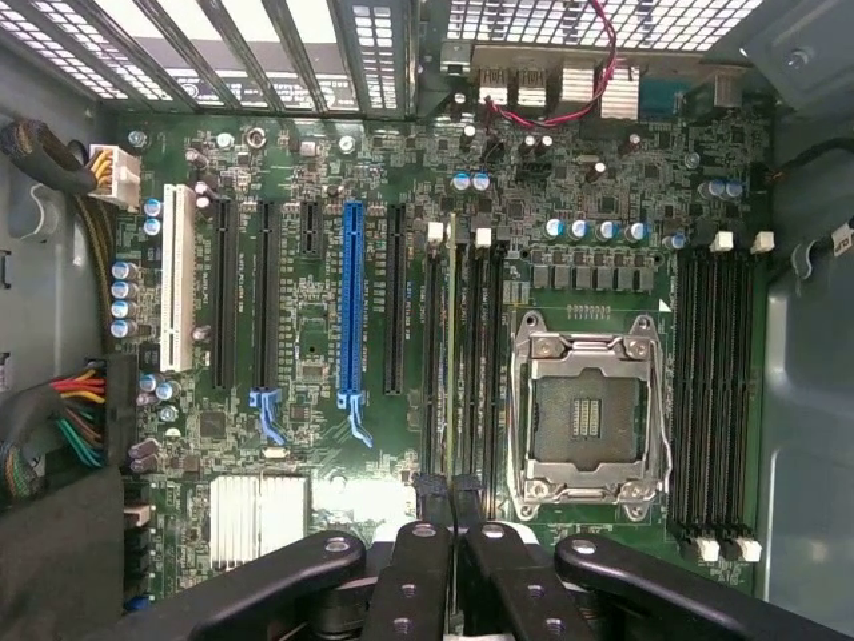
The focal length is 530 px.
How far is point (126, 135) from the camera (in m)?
0.254
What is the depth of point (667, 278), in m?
0.264
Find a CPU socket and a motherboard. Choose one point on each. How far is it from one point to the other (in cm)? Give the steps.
CPU socket: at (585, 421), depth ≈ 26.1 cm
Motherboard: at (366, 307), depth ≈ 25.9 cm
Gap across the image ≈ 12.2 cm
Depth gap = 26.1 - 25.9 = 0.2 cm
Total distance = √(gap across the image² + depth gap²) = √(12.2² + 0.2²) = 12.2 cm
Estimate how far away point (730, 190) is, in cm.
25.6
